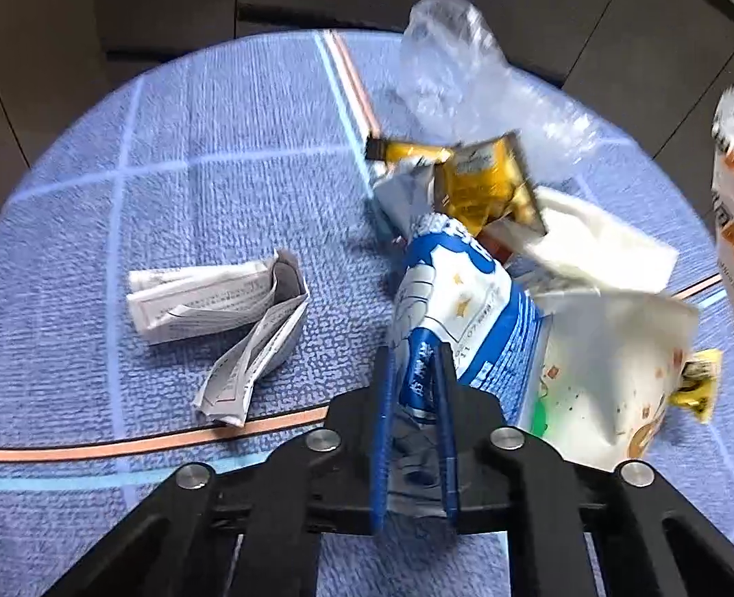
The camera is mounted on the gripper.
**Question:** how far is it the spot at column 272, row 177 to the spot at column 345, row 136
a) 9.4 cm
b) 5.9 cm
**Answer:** b

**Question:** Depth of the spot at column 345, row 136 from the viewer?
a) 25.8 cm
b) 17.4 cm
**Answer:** a

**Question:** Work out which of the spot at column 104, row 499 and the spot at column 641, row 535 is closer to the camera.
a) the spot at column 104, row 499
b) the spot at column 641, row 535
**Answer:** b

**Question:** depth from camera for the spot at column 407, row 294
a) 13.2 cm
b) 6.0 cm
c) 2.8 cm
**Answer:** a

